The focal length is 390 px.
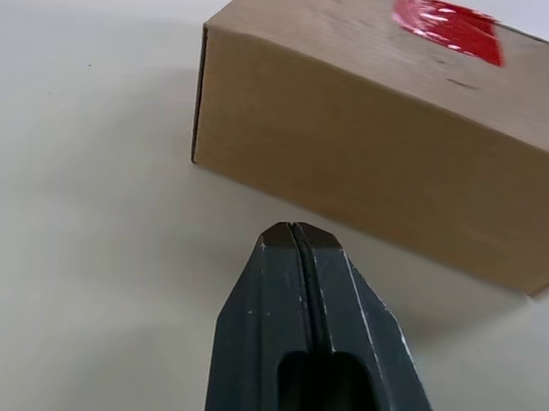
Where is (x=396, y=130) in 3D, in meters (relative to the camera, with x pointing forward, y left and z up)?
(0.115, -0.036, 0.022)

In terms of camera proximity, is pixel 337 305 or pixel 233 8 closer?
pixel 337 305

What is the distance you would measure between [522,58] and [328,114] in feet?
0.287

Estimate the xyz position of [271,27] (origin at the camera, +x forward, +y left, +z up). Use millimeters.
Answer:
(114, 1, 53)

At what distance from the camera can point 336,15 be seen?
0.431 ft

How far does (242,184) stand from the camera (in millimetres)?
152

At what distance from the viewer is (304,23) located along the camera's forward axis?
0.399 ft

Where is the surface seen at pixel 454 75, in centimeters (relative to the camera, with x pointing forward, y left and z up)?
(12.2, -5.6, 4.1)

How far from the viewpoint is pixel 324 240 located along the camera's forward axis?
0.256ft

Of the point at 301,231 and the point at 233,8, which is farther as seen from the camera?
the point at 233,8

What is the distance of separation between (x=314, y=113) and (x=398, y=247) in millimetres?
61

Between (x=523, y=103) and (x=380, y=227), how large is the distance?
5.8cm

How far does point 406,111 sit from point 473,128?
0.063 feet

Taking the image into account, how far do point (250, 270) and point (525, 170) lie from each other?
0.091 meters

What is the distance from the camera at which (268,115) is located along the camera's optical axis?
0.122m

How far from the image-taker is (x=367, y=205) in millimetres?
132

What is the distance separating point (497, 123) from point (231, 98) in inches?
3.07

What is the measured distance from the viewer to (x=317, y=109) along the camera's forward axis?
11.6 cm

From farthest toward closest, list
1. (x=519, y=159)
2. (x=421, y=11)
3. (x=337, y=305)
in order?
(x=421, y=11), (x=519, y=159), (x=337, y=305)

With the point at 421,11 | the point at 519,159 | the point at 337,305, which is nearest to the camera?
the point at 337,305

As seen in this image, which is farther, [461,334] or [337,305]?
[461,334]

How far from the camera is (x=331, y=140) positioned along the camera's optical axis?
0.398 ft

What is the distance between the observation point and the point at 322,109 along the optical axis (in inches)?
4.56
